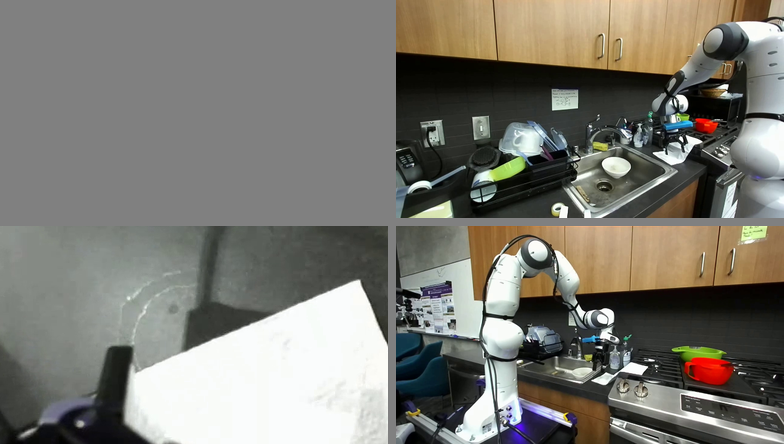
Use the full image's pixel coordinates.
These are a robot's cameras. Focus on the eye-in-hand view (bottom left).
> The dark counter at x=78, y=229 vs pixel x=9, y=437, which is nearer the lens?
pixel x=9, y=437
> The white paper towel at x=350, y=341 vs pixel x=68, y=436, which is nearer the lens?
pixel x=68, y=436
> Please tell me the depth of pixel x=19, y=276 as seen from the camera. I need it in inches. Digits only.
9.3
> Camera-to-pixel x=201, y=417 range in inches? Digits only.
9.0
> Estimate depth: pixel x=264, y=430. I need it in inches. Digits only.
8.9
